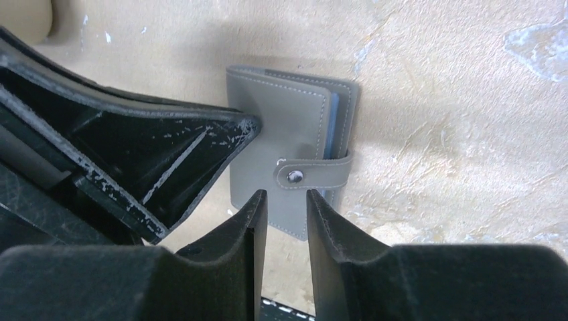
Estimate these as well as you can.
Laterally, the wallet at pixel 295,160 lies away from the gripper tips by 0.2 inches right.
